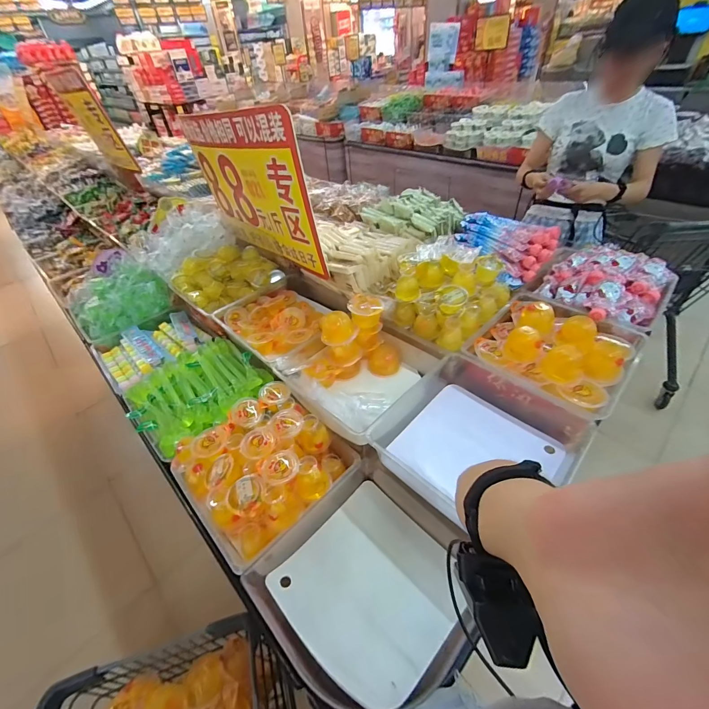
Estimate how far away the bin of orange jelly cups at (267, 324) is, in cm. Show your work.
Edge pixels: (239, 336), (317, 311)
Actual span ≈ 23.7 cm
Span in pixels = √((317 - 239)² + (336 - 311)²) = 82 px
Focal length ≈ 330 px
Depth = focal length · actual span / span in pixels = 330 · 23.7 / 82 = 95.4 cm
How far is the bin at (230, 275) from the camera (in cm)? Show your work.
Edge pixels: (182, 296), (265, 257)
Actual span ≈ 29.9 cm
Span in pixels = √((265 - 182)² + (296 - 257)²) = 92 px
Depth = focal length · actual span / span in pixels = 330 · 29.9 / 92 = 107.2 cm
